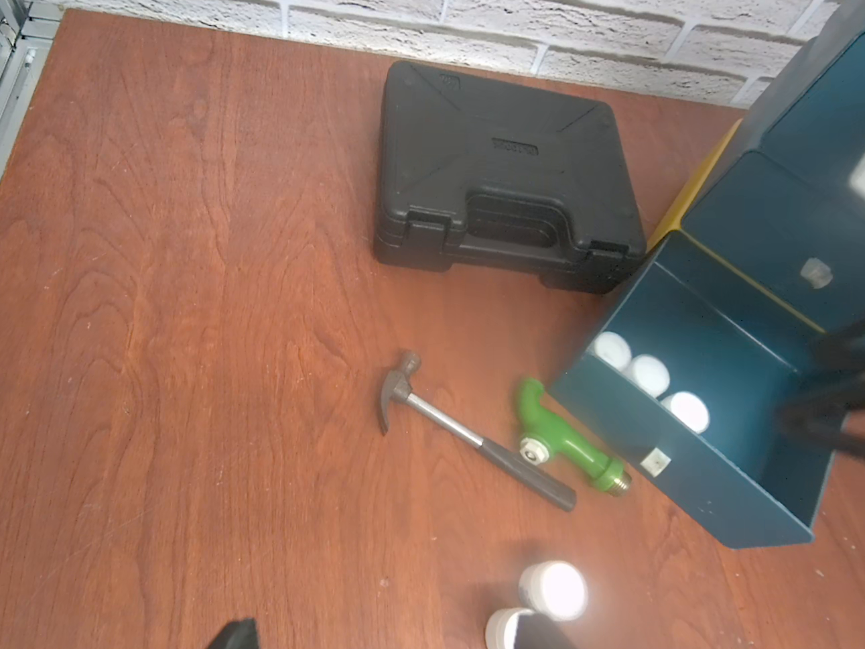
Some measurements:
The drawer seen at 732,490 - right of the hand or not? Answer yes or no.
yes
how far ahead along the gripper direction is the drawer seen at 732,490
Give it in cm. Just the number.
18.5
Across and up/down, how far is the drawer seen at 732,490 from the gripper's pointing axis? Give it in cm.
right: 24.0; down: 12.3
